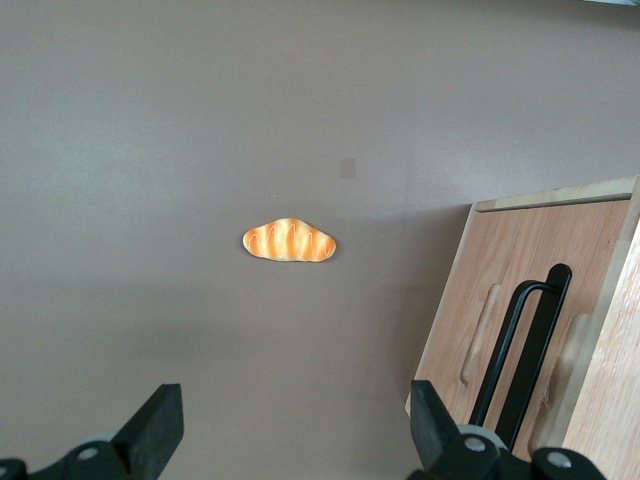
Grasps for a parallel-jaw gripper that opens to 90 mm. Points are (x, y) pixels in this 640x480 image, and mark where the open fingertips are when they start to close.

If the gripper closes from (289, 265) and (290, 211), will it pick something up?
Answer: Yes

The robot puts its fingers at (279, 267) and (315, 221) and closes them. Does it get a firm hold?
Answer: Yes

